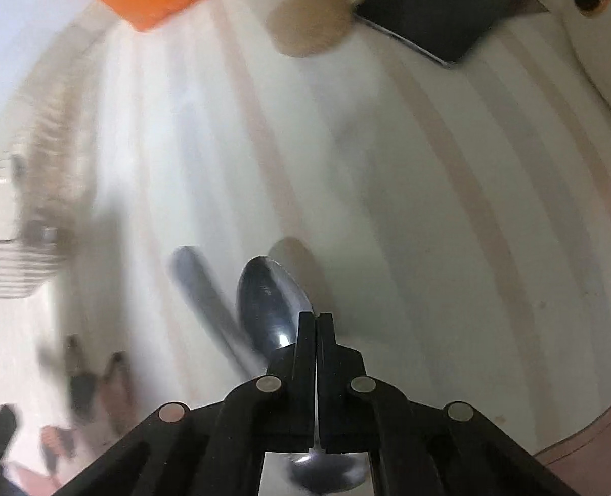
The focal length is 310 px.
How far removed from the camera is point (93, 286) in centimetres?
17.7

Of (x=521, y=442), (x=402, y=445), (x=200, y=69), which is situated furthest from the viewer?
(x=200, y=69)

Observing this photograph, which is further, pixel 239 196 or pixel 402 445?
pixel 239 196

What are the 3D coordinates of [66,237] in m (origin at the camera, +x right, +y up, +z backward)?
(-0.191, 0.007, -0.195)

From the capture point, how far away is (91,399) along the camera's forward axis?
16.7 centimetres

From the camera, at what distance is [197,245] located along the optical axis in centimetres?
15.5

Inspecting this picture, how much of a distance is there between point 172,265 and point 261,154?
0.075 metres

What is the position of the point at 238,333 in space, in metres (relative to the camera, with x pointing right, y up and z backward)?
(-0.032, -0.040, -0.142)

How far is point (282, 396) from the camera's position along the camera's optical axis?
74 millimetres

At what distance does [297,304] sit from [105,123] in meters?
0.219

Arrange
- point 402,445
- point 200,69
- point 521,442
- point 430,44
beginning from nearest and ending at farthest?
point 402,445
point 521,442
point 430,44
point 200,69

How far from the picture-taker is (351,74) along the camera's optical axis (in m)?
0.146

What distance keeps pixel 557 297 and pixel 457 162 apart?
0.251 ft

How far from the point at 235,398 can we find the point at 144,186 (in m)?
0.154

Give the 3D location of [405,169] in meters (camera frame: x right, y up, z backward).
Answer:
(0.045, 0.035, -0.131)

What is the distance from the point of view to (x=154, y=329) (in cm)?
15.6

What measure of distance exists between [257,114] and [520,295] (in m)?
0.158

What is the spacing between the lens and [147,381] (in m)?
0.154

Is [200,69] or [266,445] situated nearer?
[266,445]

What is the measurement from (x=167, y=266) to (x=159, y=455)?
0.123 meters

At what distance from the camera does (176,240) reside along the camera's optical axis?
0.160 m

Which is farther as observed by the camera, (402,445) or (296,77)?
(296,77)

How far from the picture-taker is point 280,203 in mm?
145
